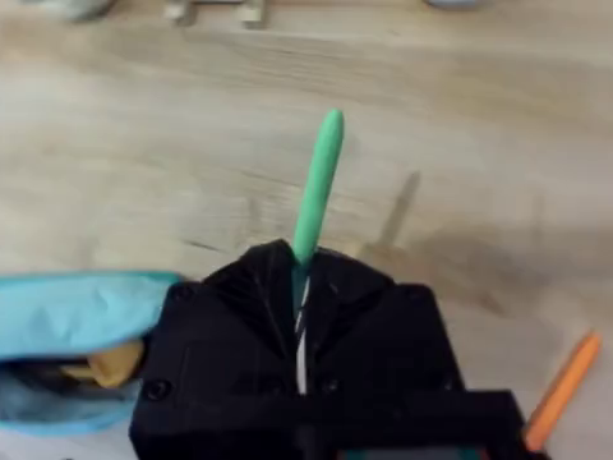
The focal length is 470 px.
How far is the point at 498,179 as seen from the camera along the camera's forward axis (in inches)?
13.27

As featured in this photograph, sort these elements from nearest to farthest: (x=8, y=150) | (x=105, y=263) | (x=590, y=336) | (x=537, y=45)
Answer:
(x=590, y=336) → (x=537, y=45) → (x=105, y=263) → (x=8, y=150)

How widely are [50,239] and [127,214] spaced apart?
0.077 meters

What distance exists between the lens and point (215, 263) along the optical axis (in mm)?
374

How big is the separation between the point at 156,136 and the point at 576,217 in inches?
13.06

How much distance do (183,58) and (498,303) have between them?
1.058ft

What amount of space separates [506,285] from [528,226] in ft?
0.144

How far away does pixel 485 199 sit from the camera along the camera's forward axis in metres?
0.338

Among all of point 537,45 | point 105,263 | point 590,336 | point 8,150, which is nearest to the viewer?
point 590,336

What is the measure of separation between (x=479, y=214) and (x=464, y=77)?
0.103 meters

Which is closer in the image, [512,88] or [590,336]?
[590,336]

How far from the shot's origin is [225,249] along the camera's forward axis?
37.4 cm

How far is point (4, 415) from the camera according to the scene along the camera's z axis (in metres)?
0.295

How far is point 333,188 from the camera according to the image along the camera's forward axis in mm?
361

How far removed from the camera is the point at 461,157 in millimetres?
344

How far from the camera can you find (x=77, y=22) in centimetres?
43.1

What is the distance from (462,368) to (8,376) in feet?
1.061

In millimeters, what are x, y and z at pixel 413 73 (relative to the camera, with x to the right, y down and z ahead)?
(81, -120, 358)

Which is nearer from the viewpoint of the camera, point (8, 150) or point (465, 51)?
point (465, 51)

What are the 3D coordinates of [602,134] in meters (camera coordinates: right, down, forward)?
(0.204, -0.066, 0.326)

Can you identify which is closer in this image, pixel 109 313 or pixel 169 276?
pixel 109 313

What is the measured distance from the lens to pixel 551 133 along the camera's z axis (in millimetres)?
333

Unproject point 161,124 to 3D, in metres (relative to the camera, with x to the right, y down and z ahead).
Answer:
(-0.125, -0.091, 0.399)
